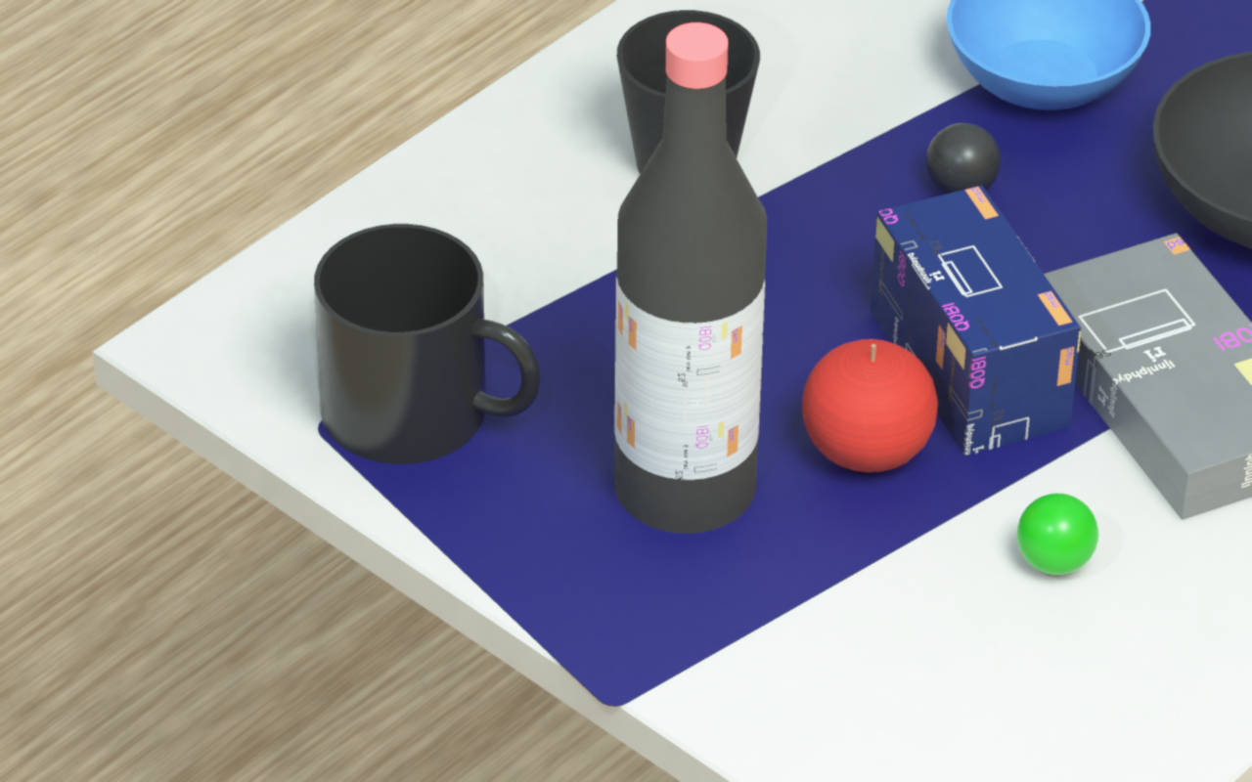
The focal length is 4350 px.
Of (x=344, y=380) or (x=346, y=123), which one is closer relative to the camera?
(x=344, y=380)

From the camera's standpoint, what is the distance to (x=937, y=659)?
223.5 centimetres

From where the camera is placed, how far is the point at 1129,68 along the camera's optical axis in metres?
2.526

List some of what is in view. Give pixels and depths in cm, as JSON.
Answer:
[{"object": "bottle", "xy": [690, 309], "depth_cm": 218.9}, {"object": "bowl", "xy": [1049, 47], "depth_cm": 259.6}]

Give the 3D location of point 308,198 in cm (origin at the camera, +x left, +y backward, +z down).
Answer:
(26.2, -358.7, -15.9)

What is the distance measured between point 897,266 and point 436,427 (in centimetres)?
26.8

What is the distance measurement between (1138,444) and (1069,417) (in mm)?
43

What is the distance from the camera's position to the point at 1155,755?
2188 millimetres

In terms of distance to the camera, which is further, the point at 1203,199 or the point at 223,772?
the point at 223,772

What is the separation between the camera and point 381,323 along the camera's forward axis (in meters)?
2.379

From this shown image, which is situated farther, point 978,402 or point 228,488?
point 228,488

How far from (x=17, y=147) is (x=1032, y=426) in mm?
1493

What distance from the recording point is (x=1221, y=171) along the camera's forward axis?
2.512 meters

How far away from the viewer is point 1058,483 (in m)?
2.330

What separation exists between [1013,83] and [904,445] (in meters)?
0.308

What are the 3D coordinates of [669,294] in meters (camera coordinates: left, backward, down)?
(-0.022, -2.185, -0.048)

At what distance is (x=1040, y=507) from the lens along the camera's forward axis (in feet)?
7.412

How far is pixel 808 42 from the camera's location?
8.548ft
